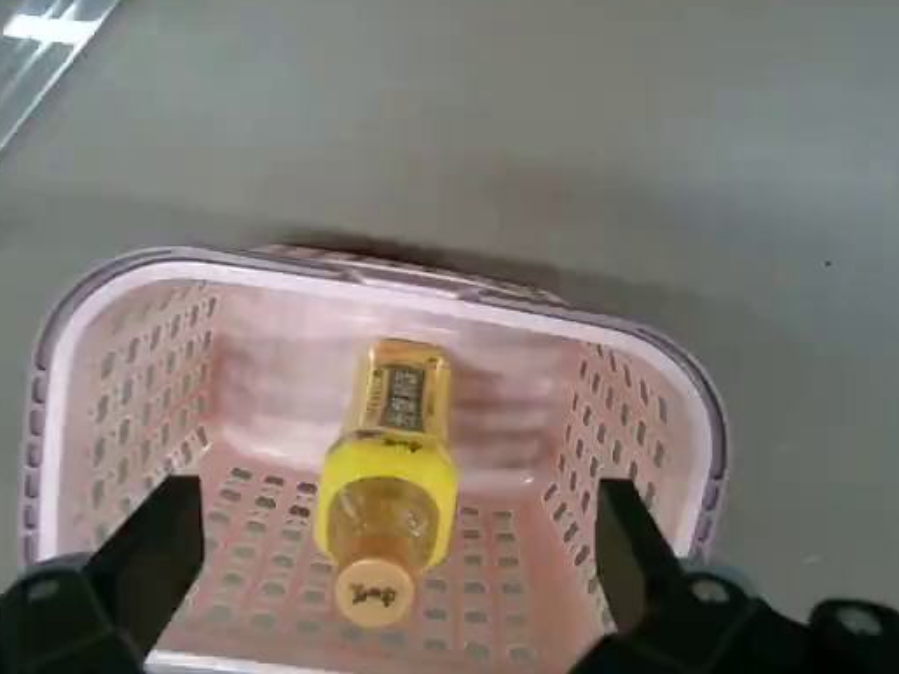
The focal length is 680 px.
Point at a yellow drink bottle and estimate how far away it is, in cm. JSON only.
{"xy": [388, 481], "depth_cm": 28.5}
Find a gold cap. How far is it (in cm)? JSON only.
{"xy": [372, 585], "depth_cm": 24.7}
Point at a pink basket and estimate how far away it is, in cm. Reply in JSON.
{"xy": [198, 362], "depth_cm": 42.3}
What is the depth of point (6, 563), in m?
0.490
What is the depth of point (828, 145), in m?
0.438
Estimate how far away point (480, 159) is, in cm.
43.8
